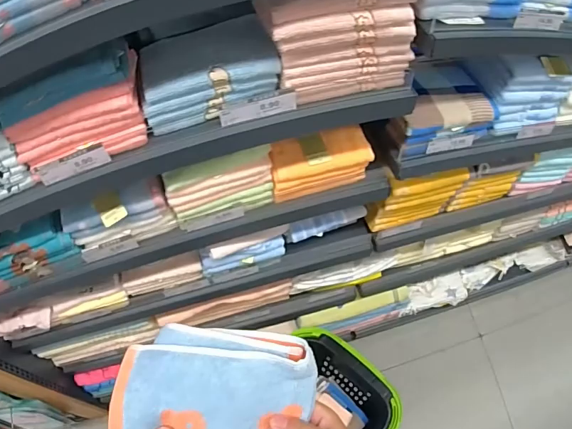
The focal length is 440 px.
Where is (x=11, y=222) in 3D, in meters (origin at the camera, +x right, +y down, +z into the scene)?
(-0.446, -0.004, 0.612)

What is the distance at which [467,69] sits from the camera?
0.771m

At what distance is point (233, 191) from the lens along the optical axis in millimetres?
706

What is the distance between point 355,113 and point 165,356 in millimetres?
463

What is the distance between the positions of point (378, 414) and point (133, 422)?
902mm

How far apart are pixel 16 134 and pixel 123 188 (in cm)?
20.3

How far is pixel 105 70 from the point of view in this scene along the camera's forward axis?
0.452m

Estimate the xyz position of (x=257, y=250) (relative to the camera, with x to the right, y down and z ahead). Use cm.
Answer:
(-5.7, 7.0, 86.1)

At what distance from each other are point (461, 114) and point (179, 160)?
48.2 centimetres

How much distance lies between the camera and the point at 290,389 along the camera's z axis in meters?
0.357

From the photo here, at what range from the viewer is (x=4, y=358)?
32.81 inches

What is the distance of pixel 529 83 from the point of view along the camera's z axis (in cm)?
65.4

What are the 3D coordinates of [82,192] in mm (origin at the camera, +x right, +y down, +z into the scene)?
(-312, -42, 622)

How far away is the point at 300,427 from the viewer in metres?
0.346

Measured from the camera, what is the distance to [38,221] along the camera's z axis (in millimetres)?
615

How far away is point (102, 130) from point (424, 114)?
0.497 metres

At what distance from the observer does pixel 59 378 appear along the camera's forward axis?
109.7 centimetres
